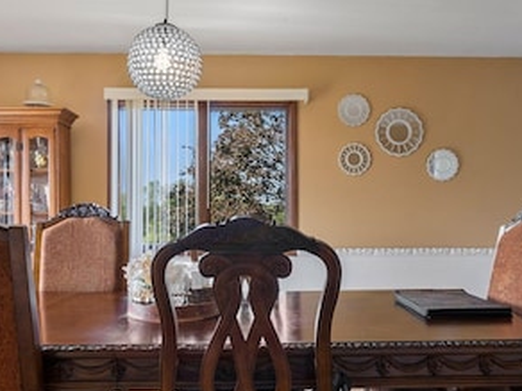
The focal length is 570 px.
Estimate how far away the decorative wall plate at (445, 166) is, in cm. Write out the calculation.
Opposite edges: (425, 164), (460, 164)
Actual size: about 26.1 cm
Size in the image = 460 - 425 = 35 px
Distance from the camera = focal length * actual size / size in the image = 570 * 26.1 / 35 = 425.1 cm
